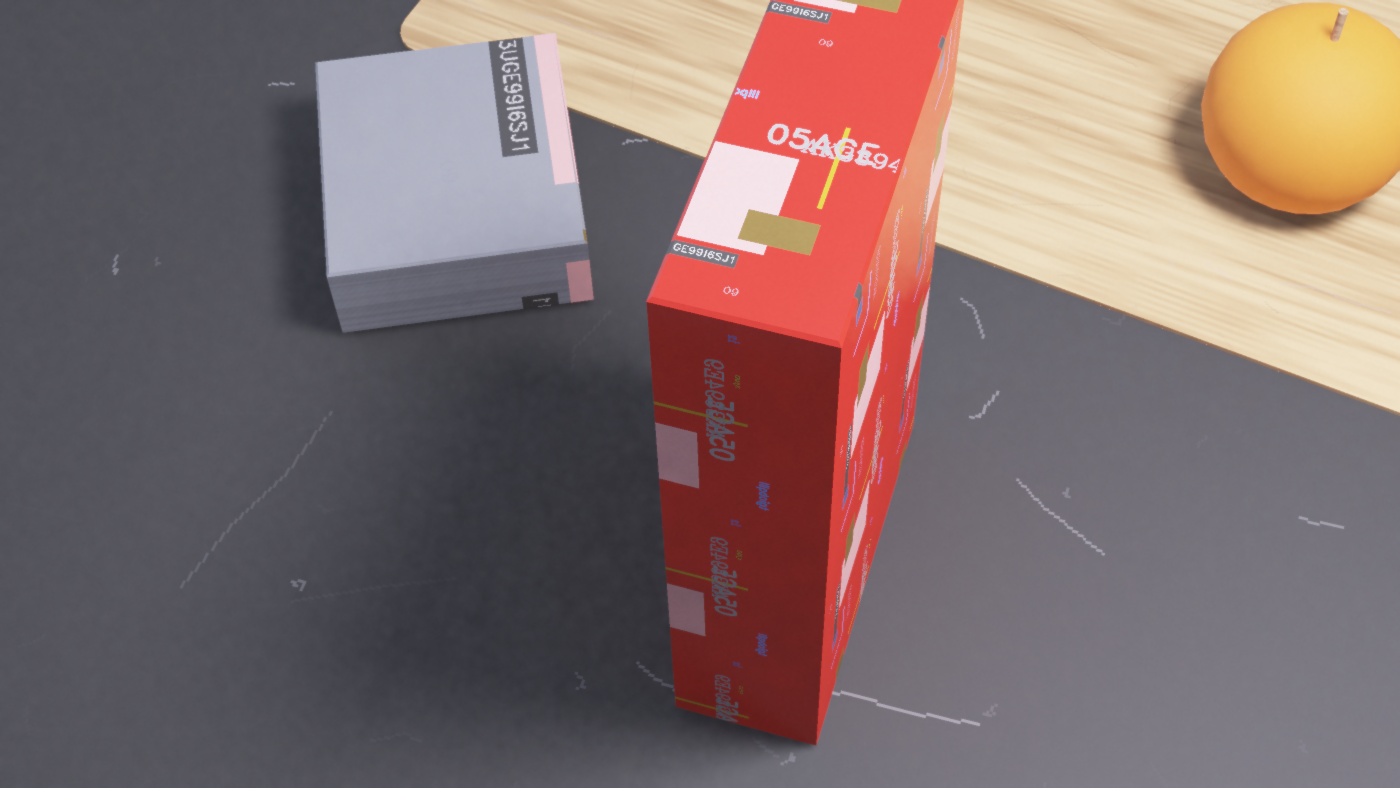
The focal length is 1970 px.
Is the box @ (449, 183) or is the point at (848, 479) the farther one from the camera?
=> My answer is the box @ (449, 183).
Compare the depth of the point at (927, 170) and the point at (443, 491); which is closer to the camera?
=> The point at (927, 170).
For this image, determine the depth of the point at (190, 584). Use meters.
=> It's about 0.514 m away.
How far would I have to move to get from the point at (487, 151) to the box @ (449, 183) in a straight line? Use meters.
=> Looks like 0.015 m.
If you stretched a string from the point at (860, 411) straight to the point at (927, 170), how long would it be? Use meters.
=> 0.055 m or so.
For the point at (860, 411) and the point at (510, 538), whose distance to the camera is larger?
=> I think the point at (510, 538).
